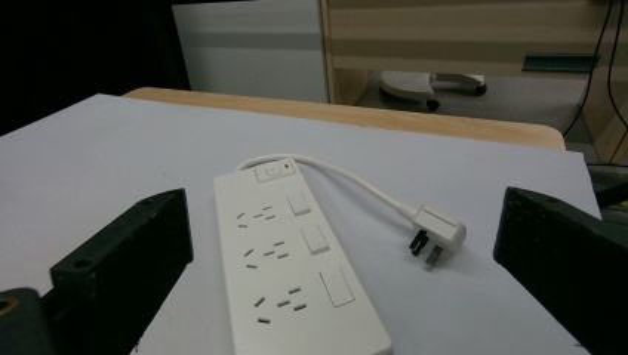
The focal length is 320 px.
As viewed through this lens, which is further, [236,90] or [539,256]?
[236,90]

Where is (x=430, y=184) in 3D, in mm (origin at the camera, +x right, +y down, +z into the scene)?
(115, 7, 317)

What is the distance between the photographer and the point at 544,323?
0.200 meters

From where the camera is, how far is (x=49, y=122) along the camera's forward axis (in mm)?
563

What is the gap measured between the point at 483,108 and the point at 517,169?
154.3 cm

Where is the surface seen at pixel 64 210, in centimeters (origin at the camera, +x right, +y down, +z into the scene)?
(-26.9, 3.6, 34.5)

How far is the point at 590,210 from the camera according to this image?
0.267m

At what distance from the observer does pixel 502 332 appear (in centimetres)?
19.8

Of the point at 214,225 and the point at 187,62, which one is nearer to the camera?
the point at 214,225

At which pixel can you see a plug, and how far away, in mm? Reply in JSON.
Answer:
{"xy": [436, 231], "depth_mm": 230}

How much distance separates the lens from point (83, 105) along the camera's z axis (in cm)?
61.4

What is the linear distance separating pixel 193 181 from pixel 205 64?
155.2 cm

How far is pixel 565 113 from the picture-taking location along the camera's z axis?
1537 mm

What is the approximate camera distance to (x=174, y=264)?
8.3 centimetres

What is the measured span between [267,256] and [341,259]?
54 mm

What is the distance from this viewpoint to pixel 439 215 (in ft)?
0.767

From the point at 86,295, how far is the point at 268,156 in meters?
0.325

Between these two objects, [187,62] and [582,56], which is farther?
[187,62]
